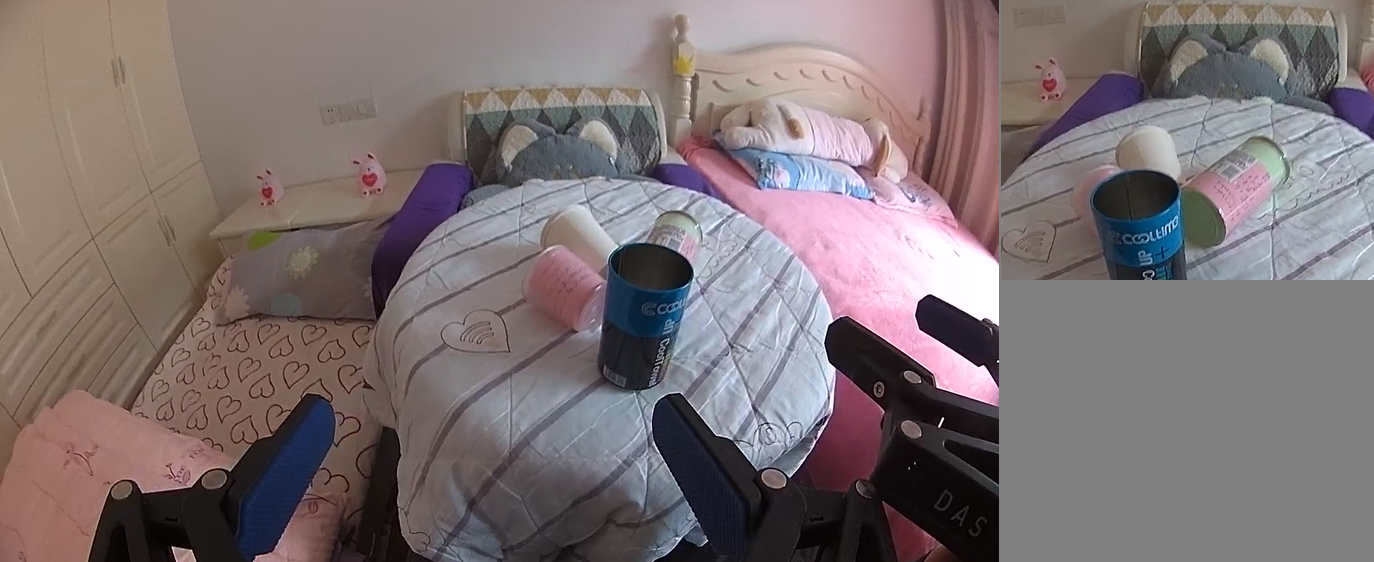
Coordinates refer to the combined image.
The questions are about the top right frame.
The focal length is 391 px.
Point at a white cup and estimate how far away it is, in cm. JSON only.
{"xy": [1148, 152], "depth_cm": 42.3}
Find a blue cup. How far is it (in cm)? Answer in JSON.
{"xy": [1144, 247], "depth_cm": 26.4}
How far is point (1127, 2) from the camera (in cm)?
135.5
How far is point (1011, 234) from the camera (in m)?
0.390
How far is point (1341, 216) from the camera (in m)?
0.415
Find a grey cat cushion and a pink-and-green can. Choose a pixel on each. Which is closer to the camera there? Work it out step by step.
Grey cat cushion: at (1226, 70), depth ≈ 110.9 cm
Pink-and-green can: at (1241, 190), depth ≈ 37.6 cm
Depths: 37.6 < 110.9
Closer to the camera: pink-and-green can
